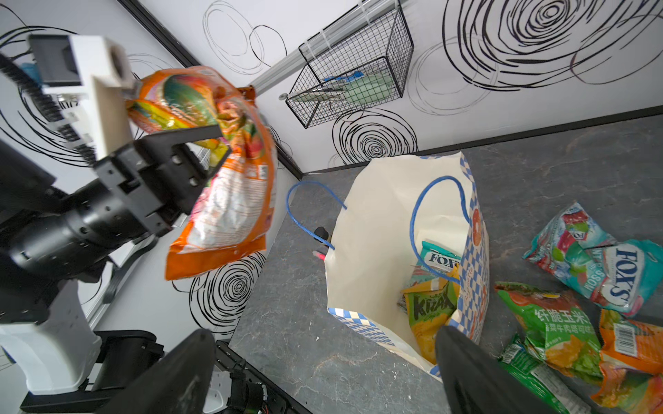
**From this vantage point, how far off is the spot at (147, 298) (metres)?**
0.699 m

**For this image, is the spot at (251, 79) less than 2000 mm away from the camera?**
yes

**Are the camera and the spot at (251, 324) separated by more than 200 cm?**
no

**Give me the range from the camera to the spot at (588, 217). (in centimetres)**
39.3 cm

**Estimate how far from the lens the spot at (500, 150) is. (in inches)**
23.3 in

